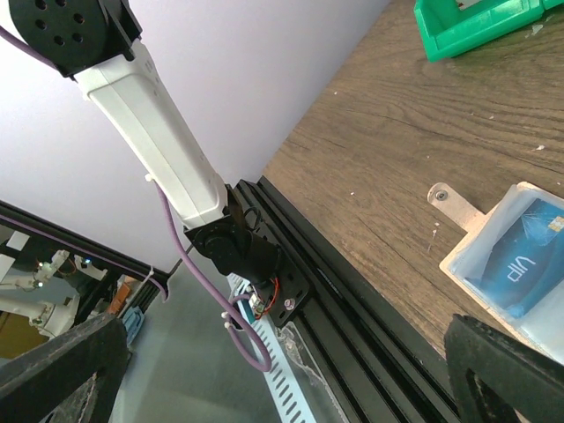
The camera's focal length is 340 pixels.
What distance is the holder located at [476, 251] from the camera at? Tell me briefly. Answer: Approximately 28.3 cm.
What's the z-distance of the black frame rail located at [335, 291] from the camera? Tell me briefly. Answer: The depth is 41.0 cm.
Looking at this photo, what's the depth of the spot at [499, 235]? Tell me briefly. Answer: About 27.7 cm from the camera.
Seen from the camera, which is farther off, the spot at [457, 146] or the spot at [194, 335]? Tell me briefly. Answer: The spot at [194, 335].
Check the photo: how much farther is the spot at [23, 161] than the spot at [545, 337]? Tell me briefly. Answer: Something like 36.6 cm.
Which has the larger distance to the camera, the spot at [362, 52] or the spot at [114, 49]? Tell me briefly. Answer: The spot at [362, 52] is the more distant one.
